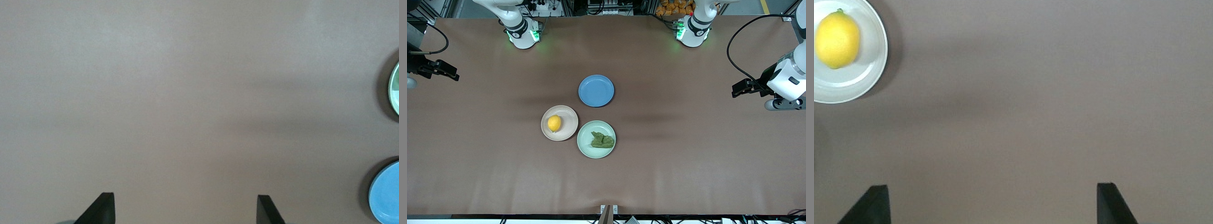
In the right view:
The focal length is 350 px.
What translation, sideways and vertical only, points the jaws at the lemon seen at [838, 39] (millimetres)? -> 252 mm to the left, 49 mm up
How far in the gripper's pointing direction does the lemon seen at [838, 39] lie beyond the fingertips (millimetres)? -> 369 mm
